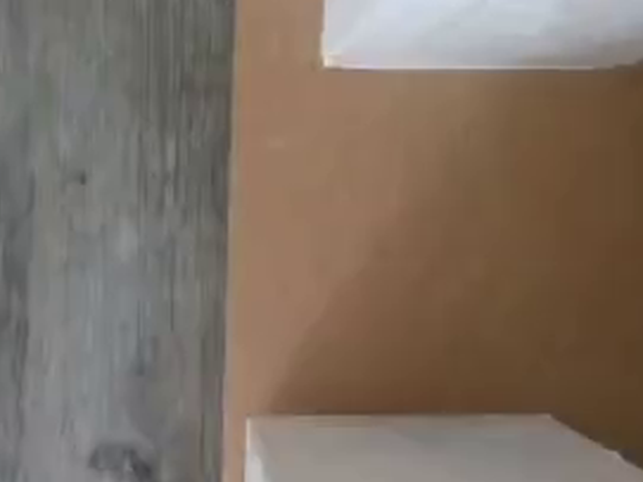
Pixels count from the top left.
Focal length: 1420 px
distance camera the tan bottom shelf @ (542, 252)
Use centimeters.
31.2
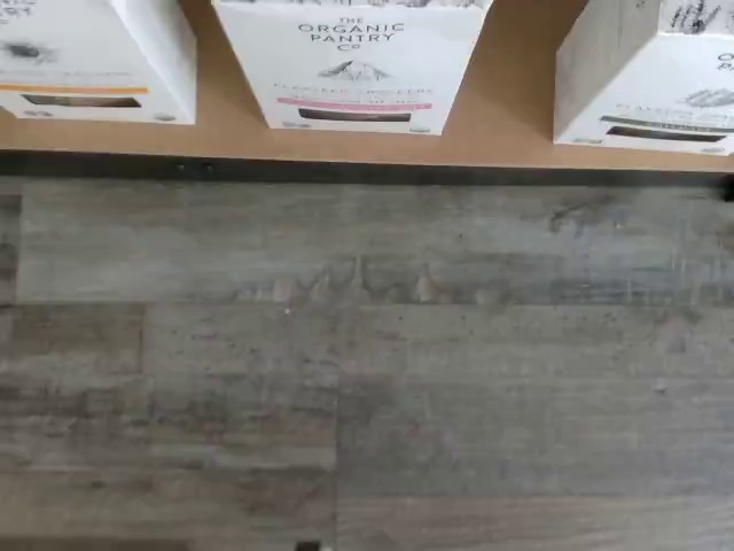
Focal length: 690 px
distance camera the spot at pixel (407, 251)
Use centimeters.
54.1
